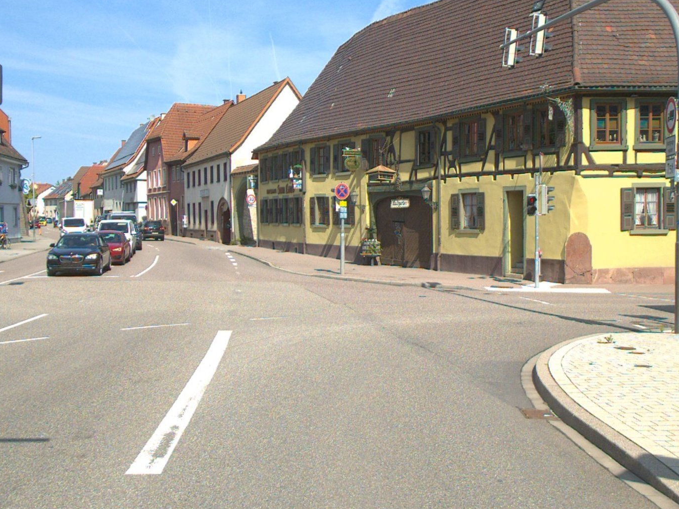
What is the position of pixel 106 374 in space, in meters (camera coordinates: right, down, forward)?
(-2.80, 1.38, 9.68)

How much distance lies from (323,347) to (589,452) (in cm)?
638

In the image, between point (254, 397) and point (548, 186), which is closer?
point (254, 397)

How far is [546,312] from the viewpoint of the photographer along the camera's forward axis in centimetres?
1854

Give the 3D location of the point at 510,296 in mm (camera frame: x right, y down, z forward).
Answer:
(5001, 1164, 23501)

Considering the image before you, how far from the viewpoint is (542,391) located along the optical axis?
8.86 meters

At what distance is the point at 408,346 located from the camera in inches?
486

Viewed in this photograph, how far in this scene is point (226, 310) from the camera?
18.2 metres

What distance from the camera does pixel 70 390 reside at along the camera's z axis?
850cm

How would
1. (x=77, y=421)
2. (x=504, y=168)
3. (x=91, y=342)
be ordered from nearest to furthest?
(x=77, y=421) → (x=91, y=342) → (x=504, y=168)

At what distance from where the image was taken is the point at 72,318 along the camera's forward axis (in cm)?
1626

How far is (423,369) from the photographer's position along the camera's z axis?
33.9 feet

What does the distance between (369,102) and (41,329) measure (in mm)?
27333

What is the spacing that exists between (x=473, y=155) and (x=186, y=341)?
21533 mm

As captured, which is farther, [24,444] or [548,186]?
[548,186]

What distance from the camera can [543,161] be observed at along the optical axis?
28.6 metres

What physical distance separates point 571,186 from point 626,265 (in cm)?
334

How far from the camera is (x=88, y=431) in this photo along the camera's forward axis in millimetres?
6720

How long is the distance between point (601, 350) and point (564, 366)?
1.70 meters

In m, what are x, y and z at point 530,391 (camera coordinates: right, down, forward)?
(2.11, 1.44, 8.89)

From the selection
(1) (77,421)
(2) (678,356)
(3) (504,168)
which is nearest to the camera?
(1) (77,421)

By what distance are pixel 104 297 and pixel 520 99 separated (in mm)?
16668

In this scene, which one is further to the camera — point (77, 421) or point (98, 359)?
point (98, 359)
